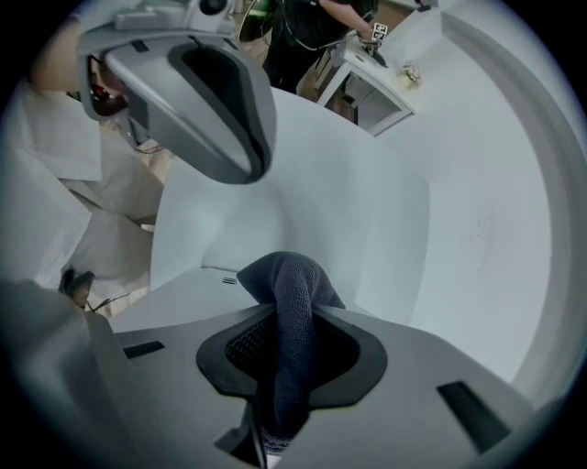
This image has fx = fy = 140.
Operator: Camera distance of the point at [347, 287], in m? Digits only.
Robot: 0.381
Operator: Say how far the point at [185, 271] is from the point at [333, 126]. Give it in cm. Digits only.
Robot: 56.8
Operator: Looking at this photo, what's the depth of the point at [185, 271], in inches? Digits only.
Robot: 10.2
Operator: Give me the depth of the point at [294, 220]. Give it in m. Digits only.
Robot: 0.333
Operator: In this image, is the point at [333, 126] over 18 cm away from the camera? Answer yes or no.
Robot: yes
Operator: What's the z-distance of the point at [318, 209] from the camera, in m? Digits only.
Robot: 0.350
